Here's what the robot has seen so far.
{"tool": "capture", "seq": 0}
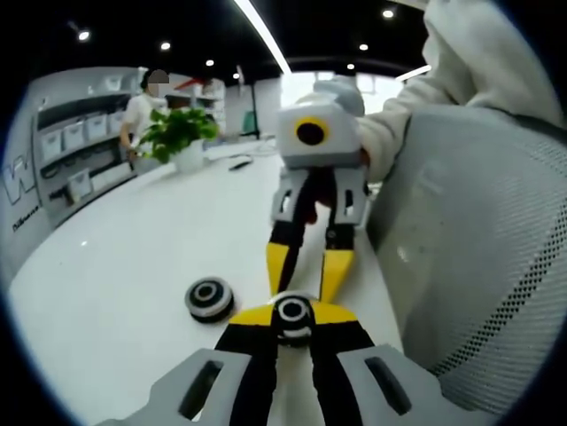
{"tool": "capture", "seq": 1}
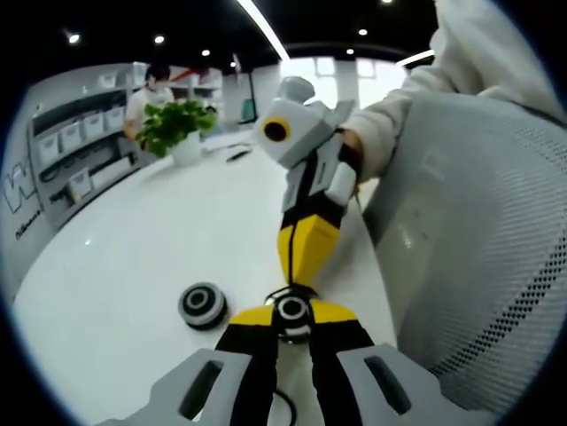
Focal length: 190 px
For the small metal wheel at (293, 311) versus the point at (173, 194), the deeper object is the point at (173, 194).
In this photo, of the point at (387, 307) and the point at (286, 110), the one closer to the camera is the point at (387, 307).
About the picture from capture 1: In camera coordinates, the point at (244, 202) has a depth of 312 mm.
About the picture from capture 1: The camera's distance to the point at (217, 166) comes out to 557 mm.
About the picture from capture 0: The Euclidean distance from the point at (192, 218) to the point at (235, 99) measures 5308 mm.
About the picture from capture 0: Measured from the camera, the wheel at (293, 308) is 125 mm away.
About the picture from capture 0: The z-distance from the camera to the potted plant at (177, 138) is 601 mm.
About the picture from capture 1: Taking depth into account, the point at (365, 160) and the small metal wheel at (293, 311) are 173 mm apart.
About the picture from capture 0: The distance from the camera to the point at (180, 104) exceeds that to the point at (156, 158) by 2064 mm.
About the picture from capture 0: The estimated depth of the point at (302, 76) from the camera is 4130 mm.
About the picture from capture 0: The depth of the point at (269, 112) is 4632 mm.
